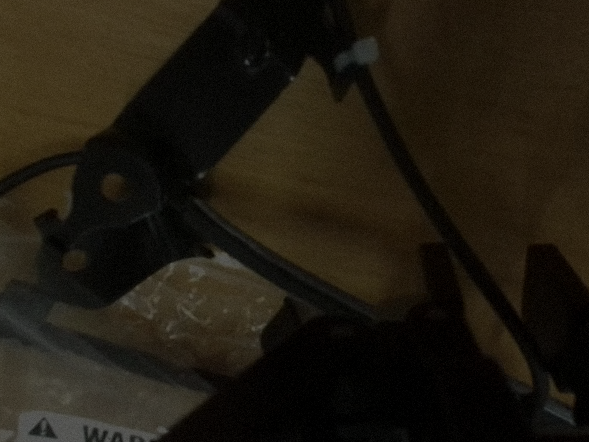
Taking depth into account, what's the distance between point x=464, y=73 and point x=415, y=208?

~1.9 inches

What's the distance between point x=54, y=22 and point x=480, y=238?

~5.6 inches

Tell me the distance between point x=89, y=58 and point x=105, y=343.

~3.4 inches

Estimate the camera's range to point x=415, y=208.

~8.1 inches

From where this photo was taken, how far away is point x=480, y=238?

~8.0 inches

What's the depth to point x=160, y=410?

~8.1 inches

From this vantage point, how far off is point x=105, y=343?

~8.0 inches

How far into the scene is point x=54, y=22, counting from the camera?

~7.6 inches

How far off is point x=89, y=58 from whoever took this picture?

~7.7 inches

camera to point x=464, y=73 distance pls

~7.0 inches

